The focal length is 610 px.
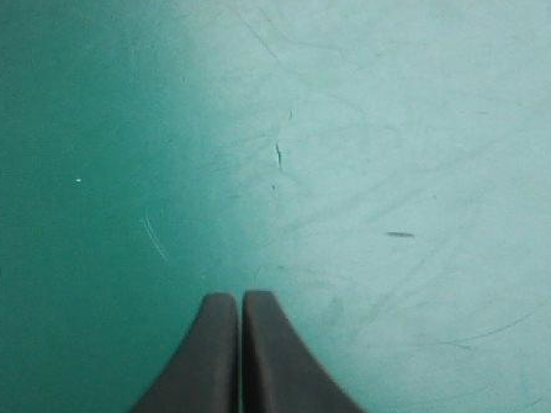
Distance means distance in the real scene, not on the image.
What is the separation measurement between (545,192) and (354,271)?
6.8cm

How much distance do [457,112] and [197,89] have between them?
9.2 cm

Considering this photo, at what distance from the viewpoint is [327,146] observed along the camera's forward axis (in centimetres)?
21.5

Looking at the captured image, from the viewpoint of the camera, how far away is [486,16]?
0.22 m

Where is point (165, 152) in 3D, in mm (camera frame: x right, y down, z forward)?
(-39, -19, 216)

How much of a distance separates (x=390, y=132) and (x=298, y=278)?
0.197ft

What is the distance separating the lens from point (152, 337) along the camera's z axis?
7.97 inches

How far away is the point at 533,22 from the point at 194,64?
0.12m

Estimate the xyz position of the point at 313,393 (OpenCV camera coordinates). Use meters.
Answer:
(0.005, 0.025, 0.082)

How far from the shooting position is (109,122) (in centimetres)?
21.9

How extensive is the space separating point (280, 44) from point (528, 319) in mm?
125

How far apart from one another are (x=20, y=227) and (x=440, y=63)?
0.16 meters

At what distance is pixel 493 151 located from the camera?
213mm

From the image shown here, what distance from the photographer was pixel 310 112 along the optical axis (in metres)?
0.22

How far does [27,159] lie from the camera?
0.22m

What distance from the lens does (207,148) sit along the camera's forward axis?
0.22 metres

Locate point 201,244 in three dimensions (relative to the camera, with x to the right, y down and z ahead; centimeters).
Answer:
(-2.5, 1.3, 20.8)

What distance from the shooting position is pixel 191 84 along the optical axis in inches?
8.70
